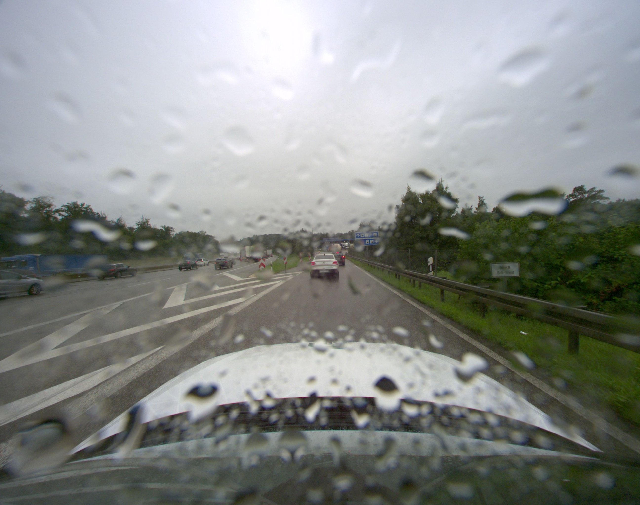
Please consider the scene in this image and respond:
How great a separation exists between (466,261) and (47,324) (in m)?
11.2

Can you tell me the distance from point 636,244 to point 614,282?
843mm

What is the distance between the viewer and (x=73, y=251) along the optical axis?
75.4 metres

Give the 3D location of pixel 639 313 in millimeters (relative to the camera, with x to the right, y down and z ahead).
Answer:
(5990, 1173, 4552)

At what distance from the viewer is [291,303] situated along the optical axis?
23.9ft

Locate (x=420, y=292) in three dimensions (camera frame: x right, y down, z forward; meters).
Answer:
(3.23, 1.39, 8.07)

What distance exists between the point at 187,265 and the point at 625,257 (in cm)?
4060

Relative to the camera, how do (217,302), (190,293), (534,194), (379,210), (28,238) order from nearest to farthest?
1. (534,194)
2. (217,302)
3. (190,293)
4. (379,210)
5. (28,238)

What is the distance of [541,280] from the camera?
5.23m

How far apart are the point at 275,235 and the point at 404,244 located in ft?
34.9

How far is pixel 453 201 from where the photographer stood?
19835 millimetres

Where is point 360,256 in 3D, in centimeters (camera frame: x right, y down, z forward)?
(537, 73, 3557)

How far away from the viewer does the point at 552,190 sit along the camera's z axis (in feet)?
16.2

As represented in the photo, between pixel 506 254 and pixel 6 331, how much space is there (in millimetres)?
12928

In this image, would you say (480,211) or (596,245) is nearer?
(596,245)

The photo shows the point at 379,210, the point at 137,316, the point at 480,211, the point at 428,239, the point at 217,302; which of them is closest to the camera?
the point at 137,316

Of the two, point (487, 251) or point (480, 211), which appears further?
point (480, 211)

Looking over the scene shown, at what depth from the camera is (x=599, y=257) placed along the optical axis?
16.6ft

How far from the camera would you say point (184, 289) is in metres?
11.7

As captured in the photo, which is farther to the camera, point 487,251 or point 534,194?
point 487,251

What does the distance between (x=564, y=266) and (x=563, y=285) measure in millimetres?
445

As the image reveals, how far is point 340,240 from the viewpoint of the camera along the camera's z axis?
179 feet

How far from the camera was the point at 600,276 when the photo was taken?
4.87 meters
